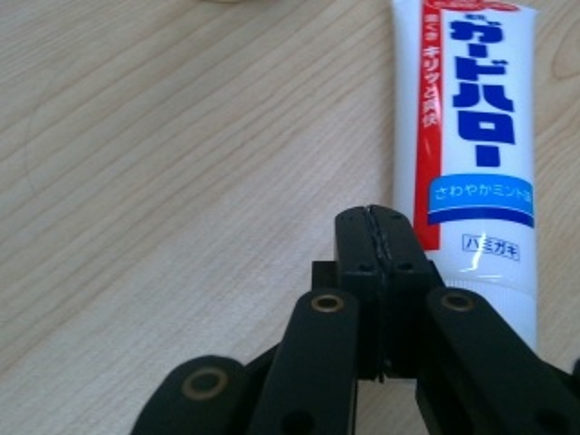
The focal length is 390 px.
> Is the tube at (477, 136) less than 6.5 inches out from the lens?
Yep.
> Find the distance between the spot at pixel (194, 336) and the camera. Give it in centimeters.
12.7 centimeters.
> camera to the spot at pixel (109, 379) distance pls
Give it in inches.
4.9 inches.
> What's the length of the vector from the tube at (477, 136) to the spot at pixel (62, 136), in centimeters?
14.7 centimeters.
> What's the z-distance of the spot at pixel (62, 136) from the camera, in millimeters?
153 millimeters.
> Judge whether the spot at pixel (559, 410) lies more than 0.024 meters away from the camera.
Yep.
